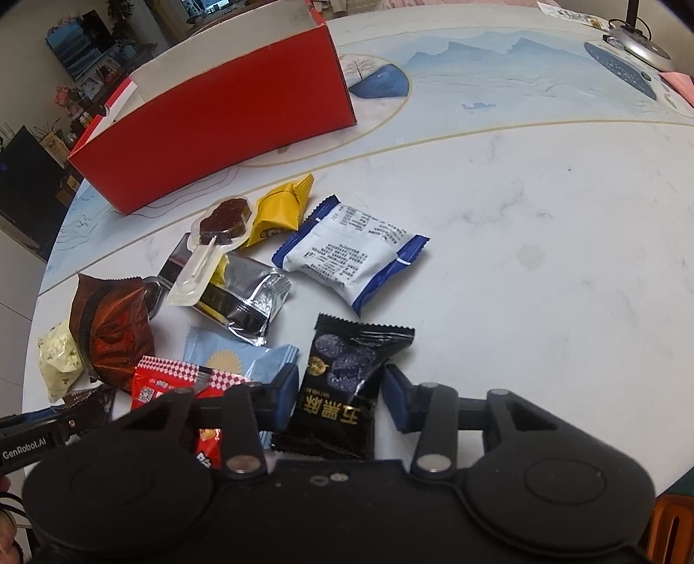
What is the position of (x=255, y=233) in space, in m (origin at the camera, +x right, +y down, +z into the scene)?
(-0.060, -0.043, 0.217)

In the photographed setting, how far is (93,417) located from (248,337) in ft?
0.51

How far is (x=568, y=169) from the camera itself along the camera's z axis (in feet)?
0.66

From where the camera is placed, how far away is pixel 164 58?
1.006 feet

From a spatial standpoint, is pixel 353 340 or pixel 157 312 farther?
pixel 157 312

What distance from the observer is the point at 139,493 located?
41 millimetres

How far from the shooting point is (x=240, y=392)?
0.09 m

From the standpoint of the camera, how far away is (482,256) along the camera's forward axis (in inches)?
7.42

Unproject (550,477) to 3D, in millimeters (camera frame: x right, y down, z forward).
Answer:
(40, 35, 45)

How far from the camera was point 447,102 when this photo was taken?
0.865ft

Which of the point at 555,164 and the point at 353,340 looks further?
the point at 555,164

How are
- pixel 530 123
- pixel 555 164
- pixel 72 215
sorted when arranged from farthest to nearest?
pixel 72 215 → pixel 530 123 → pixel 555 164

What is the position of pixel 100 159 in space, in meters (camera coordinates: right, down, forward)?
(-0.233, -0.133, 0.228)

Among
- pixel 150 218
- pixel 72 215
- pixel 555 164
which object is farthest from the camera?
pixel 72 215

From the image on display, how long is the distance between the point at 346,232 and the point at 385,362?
93 millimetres

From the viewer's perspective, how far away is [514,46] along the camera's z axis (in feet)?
1.00

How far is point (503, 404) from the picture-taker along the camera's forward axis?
0.08 meters

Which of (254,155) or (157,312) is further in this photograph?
(254,155)

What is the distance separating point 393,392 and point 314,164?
210mm

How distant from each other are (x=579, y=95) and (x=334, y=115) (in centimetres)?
28.9

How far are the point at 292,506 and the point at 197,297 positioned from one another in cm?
16.0

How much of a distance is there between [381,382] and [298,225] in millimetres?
121

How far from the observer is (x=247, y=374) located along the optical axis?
6.62 inches
